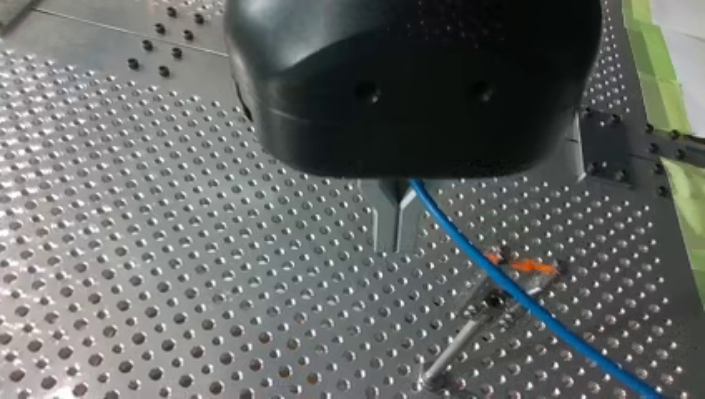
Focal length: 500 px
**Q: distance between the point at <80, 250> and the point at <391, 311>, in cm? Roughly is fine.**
23 cm

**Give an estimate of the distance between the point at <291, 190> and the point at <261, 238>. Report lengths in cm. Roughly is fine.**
5 cm

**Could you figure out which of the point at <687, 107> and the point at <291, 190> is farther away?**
the point at <687, 107>

